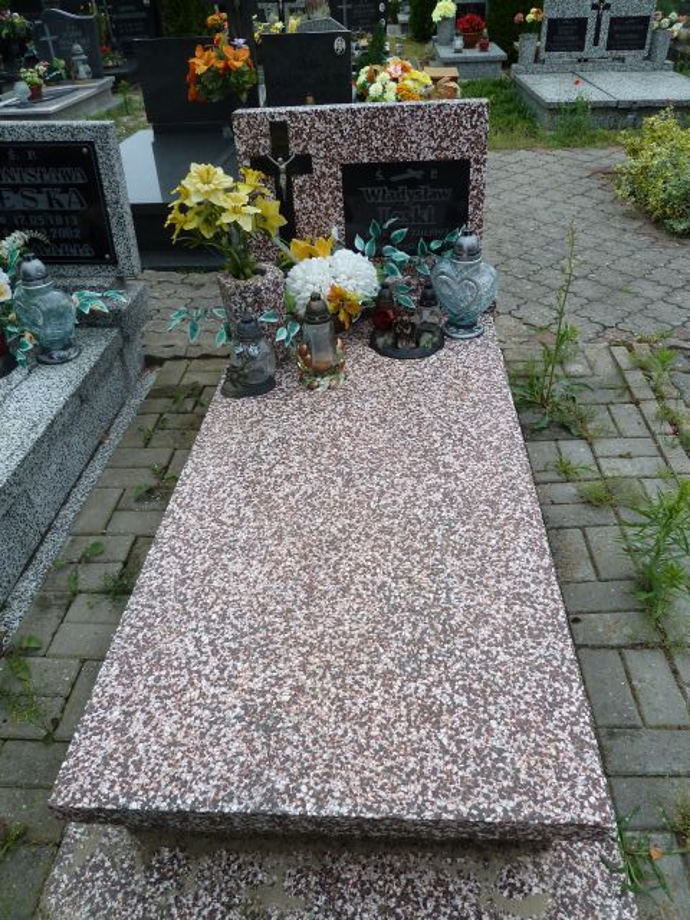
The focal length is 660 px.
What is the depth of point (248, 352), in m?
1.85
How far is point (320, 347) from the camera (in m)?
1.76
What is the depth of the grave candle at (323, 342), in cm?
182.7
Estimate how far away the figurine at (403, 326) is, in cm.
204.9
